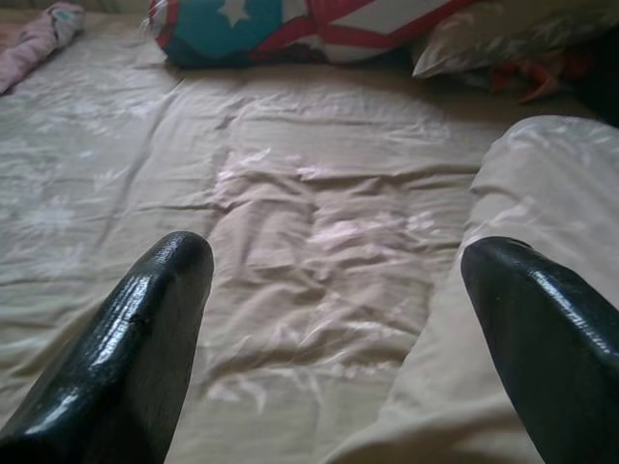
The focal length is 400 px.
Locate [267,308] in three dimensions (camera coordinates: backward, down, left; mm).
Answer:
(-455, 89, 57)

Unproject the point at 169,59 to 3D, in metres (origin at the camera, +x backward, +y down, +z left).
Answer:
(-0.937, -0.426, 0.359)

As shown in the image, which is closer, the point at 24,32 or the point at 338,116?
the point at 338,116

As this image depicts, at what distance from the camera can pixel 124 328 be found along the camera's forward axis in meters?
0.061

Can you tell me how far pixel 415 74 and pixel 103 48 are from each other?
2.664 ft

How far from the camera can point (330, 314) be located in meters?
0.452

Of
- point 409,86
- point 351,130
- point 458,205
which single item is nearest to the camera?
point 458,205

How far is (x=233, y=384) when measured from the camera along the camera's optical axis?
38.9cm

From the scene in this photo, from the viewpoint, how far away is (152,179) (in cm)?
63.4

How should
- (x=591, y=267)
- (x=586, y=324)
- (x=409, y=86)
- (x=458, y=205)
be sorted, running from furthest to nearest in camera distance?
(x=409, y=86), (x=458, y=205), (x=591, y=267), (x=586, y=324)

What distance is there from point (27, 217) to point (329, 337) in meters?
0.477

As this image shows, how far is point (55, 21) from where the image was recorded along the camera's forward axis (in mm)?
957

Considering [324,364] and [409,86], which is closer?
[324,364]

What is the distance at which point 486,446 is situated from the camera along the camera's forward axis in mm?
255

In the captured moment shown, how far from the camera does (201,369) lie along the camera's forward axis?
398mm

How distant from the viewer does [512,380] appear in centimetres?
8.1

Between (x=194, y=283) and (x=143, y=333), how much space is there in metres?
0.027

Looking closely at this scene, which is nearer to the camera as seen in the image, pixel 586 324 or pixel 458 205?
pixel 586 324

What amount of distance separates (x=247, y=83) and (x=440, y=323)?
28.46 inches

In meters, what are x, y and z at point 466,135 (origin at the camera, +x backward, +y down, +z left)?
(-0.756, -0.191, -0.295)

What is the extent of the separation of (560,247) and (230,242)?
0.393m

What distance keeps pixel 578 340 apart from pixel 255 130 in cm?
73.8

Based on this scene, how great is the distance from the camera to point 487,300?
0.298 ft
